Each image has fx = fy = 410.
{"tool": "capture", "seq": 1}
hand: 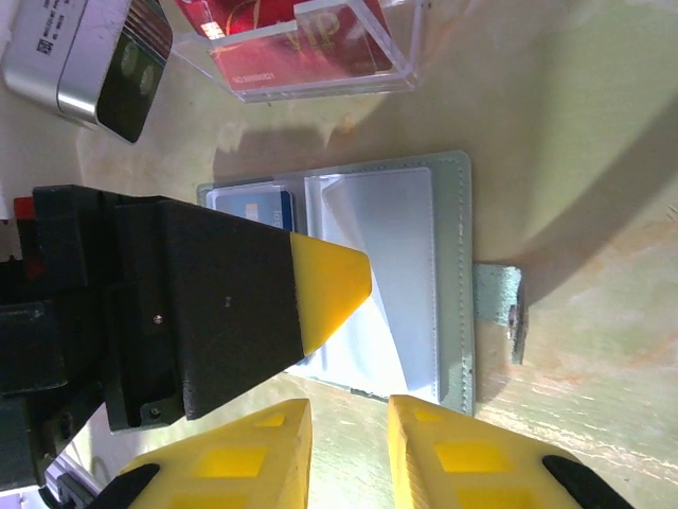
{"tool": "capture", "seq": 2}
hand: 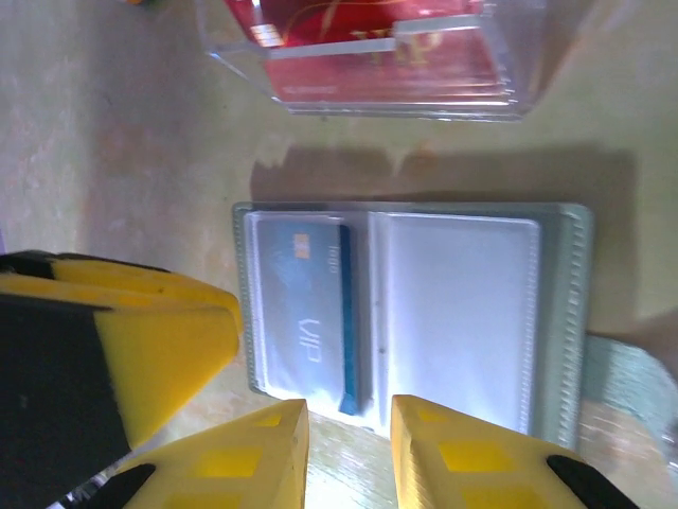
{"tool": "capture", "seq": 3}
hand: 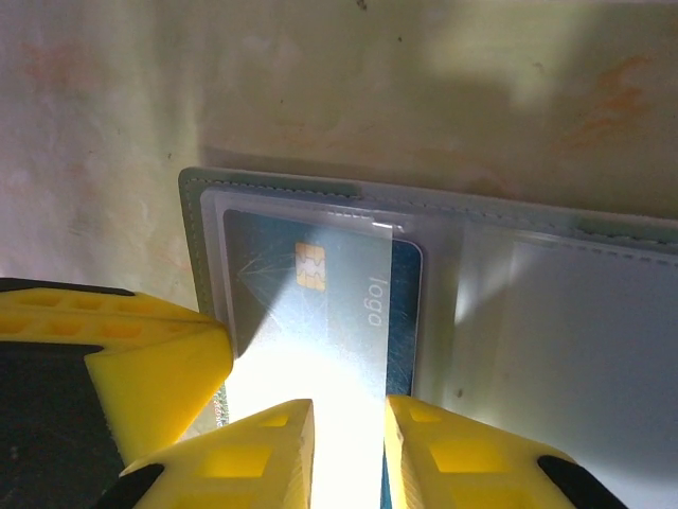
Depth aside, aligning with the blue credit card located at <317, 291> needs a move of 1 cm left and 2 cm up.
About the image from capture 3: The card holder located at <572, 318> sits 5 cm from the gripper's fingertips.
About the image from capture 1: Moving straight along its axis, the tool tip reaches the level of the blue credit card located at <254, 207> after 13 cm.
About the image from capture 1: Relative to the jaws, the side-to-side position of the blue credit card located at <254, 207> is 5 cm left.
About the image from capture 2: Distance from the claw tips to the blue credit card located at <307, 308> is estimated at 10 cm.
